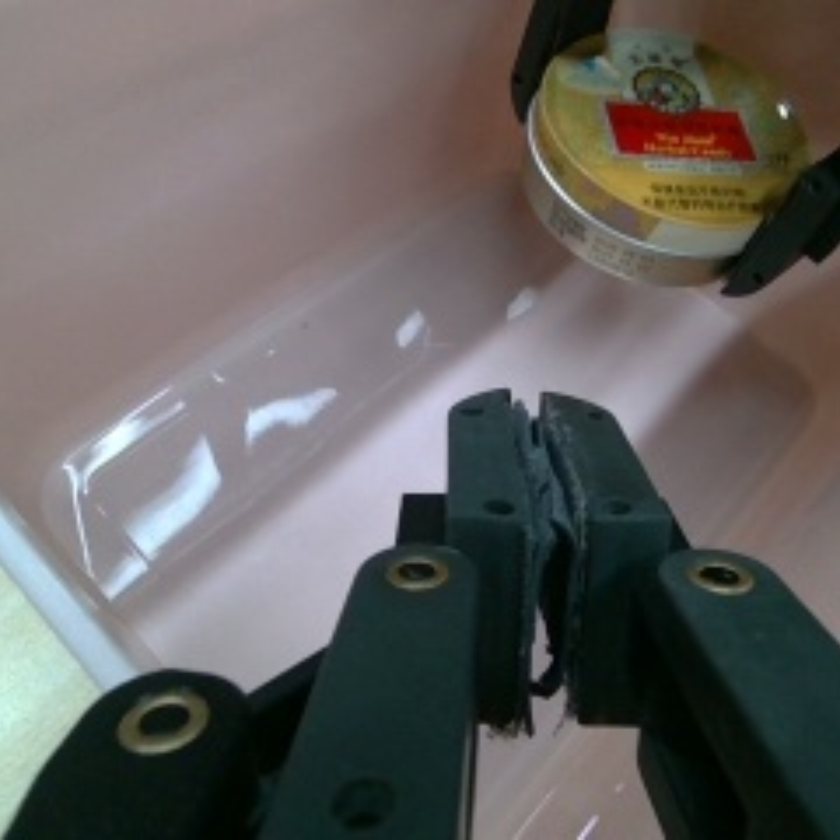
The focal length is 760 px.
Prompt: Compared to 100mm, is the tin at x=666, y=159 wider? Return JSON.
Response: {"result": false}

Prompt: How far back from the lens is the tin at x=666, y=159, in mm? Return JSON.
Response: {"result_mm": 180}

